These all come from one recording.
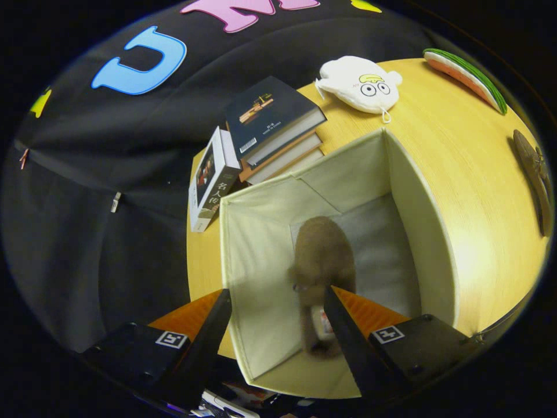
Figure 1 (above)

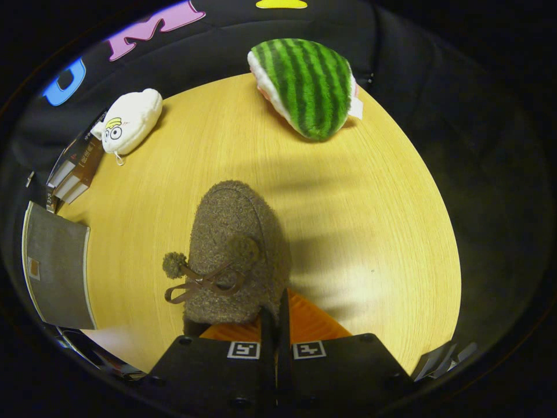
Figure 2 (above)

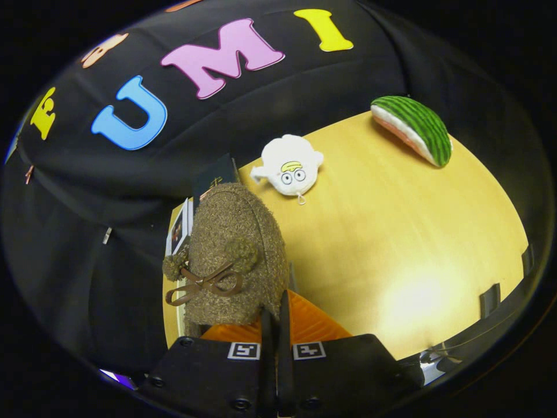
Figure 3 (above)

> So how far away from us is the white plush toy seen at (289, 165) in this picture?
~455 millimetres
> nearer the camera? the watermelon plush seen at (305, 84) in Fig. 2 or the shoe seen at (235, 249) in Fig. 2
the shoe
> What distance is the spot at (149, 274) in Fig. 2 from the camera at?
~185 millimetres
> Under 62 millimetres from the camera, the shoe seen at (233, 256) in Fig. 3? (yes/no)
no
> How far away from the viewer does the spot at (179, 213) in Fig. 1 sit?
~825 millimetres
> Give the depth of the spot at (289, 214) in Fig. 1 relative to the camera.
~262 millimetres
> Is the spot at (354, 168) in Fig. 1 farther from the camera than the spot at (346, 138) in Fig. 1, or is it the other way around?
the spot at (346, 138) in Fig. 1
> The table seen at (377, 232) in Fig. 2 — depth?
~164 millimetres
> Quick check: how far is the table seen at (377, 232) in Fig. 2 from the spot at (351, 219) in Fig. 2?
~30 millimetres
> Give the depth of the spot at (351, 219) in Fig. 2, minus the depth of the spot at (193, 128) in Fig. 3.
-432 millimetres
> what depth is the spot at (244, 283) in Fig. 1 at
~172 millimetres
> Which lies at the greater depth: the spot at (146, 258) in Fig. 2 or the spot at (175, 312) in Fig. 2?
the spot at (146, 258) in Fig. 2
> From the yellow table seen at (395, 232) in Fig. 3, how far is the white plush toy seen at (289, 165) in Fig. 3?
~300 millimetres
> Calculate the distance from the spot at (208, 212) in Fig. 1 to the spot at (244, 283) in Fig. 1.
~295 millimetres
